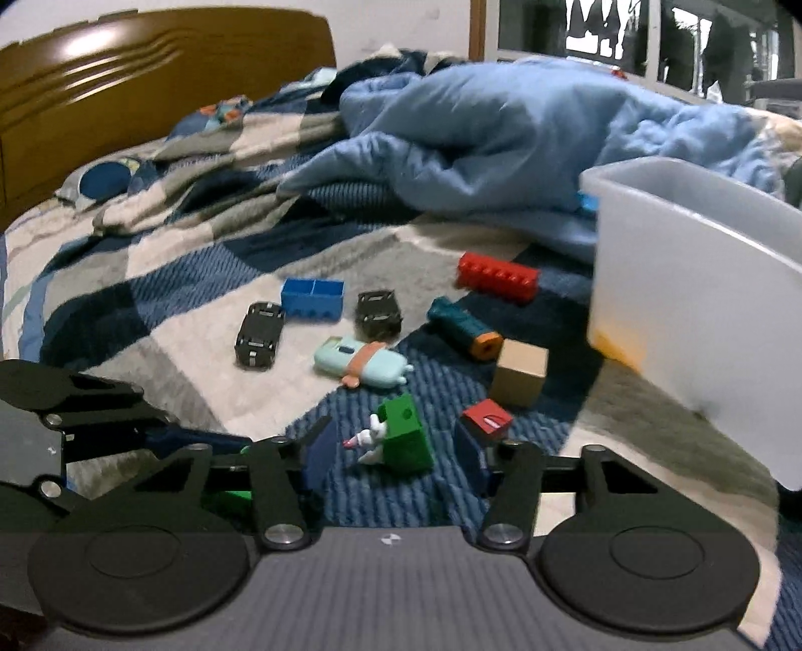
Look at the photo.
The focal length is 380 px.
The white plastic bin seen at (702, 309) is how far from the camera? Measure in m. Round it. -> 0.17 m
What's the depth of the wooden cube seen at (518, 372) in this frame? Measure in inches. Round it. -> 8 in
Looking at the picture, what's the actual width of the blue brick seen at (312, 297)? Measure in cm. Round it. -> 3 cm
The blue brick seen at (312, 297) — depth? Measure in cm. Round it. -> 28 cm
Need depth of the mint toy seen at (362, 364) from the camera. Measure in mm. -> 227 mm
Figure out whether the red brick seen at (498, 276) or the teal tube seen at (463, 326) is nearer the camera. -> The teal tube
